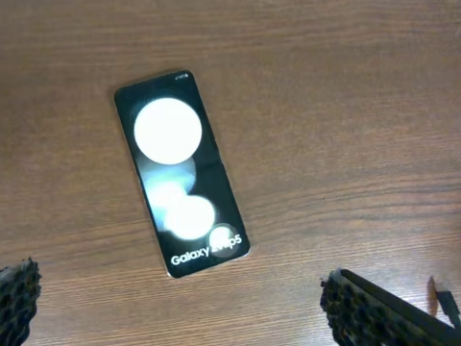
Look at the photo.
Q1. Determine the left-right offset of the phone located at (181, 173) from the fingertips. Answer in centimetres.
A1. left: 0.5 cm

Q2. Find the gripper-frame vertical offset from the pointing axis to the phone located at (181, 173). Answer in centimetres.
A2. down: 4.1 cm

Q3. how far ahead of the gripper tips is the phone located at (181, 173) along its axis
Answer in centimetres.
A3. 16.1 cm

